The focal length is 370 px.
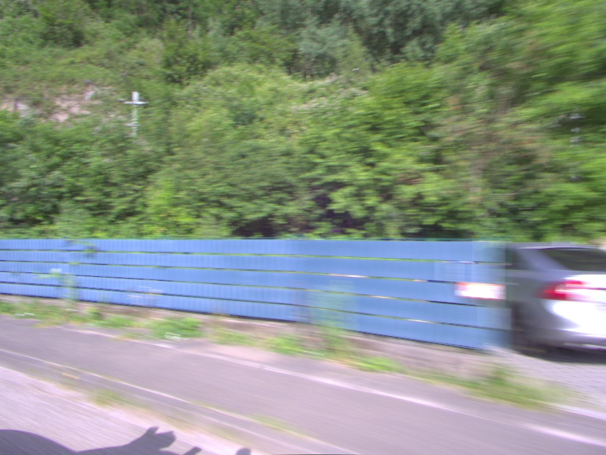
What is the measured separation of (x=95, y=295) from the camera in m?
6.24

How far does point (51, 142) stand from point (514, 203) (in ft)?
49.6

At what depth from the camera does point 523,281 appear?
4703 mm

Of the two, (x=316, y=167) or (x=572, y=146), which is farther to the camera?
(x=316, y=167)

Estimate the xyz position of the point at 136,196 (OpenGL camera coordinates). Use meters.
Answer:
(-5.80, 1.05, -13.22)

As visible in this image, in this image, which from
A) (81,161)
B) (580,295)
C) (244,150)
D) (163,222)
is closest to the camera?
(580,295)

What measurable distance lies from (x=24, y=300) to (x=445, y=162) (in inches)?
415

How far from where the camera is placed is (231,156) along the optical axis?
12365 mm

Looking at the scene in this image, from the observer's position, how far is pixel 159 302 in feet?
18.5

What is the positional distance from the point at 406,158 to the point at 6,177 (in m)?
11.4

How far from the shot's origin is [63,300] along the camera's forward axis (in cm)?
632

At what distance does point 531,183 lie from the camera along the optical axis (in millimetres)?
9579

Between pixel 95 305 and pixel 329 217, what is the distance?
28.9 ft

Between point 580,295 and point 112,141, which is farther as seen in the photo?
point 112,141

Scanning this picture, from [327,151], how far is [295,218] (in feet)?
8.39

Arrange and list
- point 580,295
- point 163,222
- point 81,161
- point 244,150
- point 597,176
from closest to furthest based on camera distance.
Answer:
point 580,295, point 597,176, point 163,222, point 244,150, point 81,161

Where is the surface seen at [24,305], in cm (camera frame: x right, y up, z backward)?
(-496, -133, -679)

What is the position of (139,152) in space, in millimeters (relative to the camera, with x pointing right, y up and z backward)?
(-5368, 2343, -12453)

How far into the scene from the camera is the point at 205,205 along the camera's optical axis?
505 inches

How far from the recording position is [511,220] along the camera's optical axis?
1113 cm

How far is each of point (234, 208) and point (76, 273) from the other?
601 centimetres

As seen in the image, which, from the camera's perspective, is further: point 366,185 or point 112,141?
point 112,141

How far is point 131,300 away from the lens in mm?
5803
